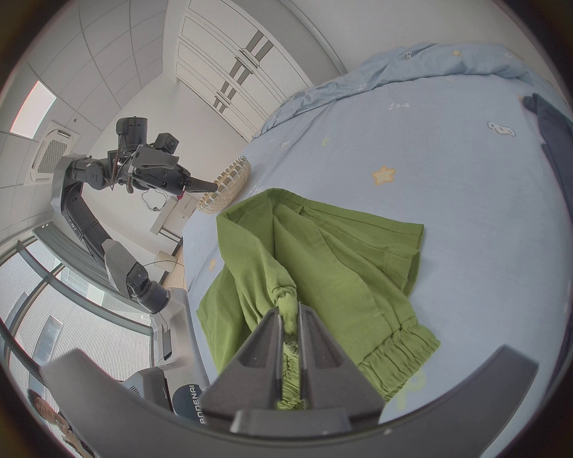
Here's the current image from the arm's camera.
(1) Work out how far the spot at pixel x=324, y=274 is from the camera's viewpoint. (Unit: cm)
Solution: About 13.6 centimeters.
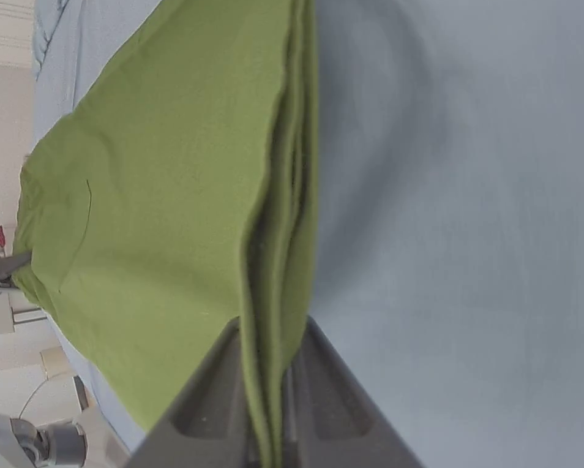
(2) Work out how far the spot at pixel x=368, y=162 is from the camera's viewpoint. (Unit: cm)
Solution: About 12.8 centimeters.
